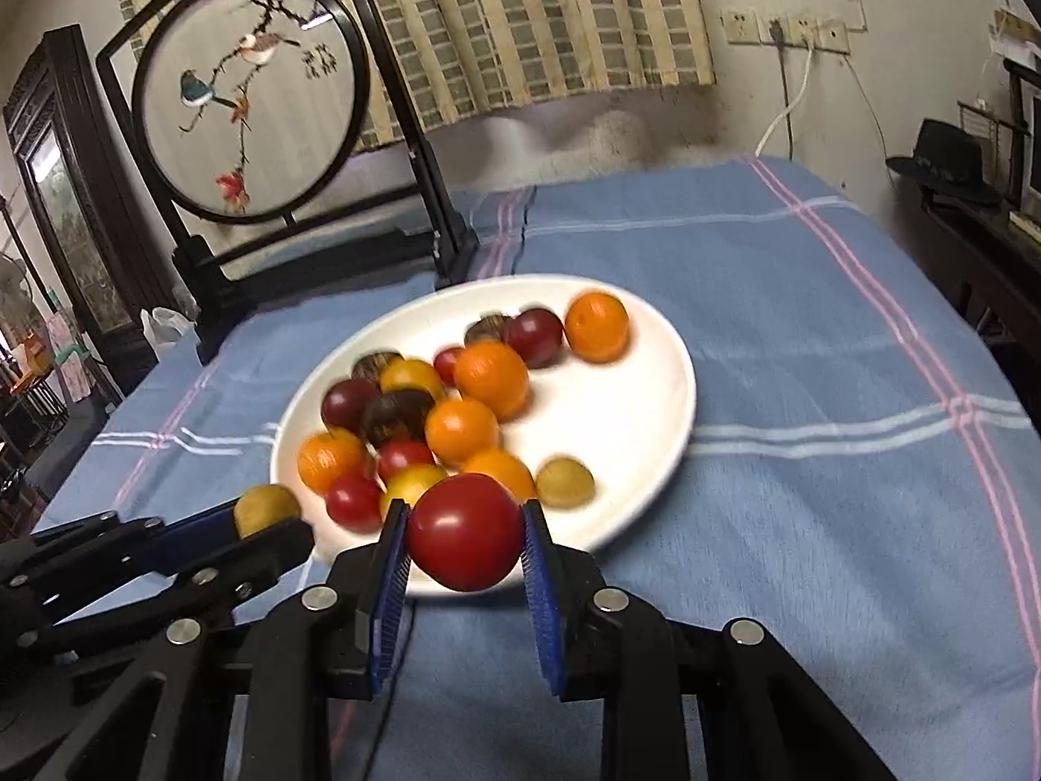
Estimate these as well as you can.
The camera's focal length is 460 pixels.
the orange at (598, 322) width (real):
0.041 m.
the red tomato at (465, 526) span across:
0.029 m.
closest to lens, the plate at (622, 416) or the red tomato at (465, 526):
The red tomato.
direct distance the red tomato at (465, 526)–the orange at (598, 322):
0.196 m.
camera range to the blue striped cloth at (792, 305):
0.274 m.
